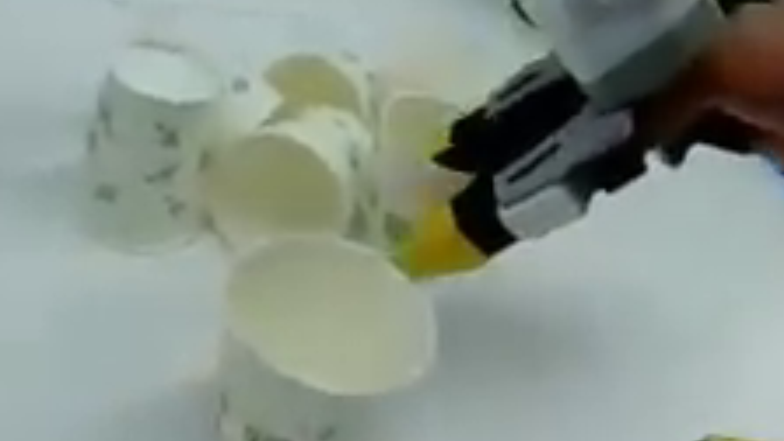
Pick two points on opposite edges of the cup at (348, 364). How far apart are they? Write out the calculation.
True size ~ 7.2 cm
Edges: (222, 364), (432, 364)
Size in the image = 432 - 222 = 210 px
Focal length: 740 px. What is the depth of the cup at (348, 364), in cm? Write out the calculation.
Depth = focal length * true size / size in the image = 740 * 7.2 / 210 = 25.4 cm
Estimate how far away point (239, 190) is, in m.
0.364
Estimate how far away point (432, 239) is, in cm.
35.4
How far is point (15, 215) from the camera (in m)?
0.345
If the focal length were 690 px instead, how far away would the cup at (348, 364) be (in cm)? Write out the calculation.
Depth = focal length * true size / size in the image = 690 * 7.2 / 210 = 23.7 cm
